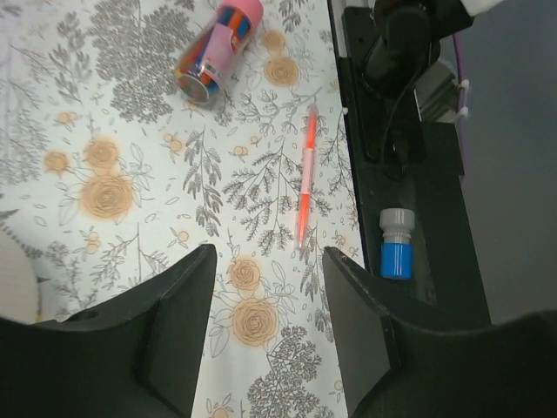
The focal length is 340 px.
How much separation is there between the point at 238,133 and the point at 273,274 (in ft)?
0.469

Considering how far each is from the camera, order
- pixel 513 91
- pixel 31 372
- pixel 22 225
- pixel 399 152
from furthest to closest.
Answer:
1. pixel 513 91
2. pixel 399 152
3. pixel 22 225
4. pixel 31 372

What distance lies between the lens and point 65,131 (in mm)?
314

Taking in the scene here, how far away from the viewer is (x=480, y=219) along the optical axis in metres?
0.360

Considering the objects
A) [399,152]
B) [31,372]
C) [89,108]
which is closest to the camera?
[31,372]

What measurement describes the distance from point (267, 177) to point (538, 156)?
12.72 inches

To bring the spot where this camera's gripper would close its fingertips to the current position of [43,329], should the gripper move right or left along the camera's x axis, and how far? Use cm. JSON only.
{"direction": "left", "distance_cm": 2.7}

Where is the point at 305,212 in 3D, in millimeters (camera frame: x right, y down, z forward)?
(32, 0, 325)

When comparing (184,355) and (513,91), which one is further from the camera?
(513,91)

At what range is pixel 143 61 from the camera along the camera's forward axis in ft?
1.136

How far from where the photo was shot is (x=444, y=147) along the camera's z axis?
1.236ft

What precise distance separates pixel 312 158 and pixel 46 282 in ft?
0.846

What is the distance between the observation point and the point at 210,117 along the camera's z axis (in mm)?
341

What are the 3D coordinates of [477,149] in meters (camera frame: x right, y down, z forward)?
(0.234, -0.071, 0.384)

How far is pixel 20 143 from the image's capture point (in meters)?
0.304

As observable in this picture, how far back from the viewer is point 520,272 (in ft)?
1.151

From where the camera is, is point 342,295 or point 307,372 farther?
point 307,372

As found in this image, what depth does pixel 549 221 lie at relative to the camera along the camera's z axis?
1.225 ft

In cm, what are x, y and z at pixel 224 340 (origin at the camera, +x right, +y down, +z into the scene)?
(-4.0, 10.8, 28.7)

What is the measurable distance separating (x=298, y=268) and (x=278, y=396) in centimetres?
10.8

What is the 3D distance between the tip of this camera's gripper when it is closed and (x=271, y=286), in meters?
0.164

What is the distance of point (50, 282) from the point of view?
27.8cm

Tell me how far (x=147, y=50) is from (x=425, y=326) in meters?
0.378

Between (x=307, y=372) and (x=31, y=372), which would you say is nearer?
(x=31, y=372)

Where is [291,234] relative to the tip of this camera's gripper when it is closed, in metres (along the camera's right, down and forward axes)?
(0.020, 0.003, 0.173)

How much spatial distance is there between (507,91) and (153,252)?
0.451m

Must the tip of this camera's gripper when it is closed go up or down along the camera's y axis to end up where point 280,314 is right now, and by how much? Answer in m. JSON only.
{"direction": "down", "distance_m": 0.072}
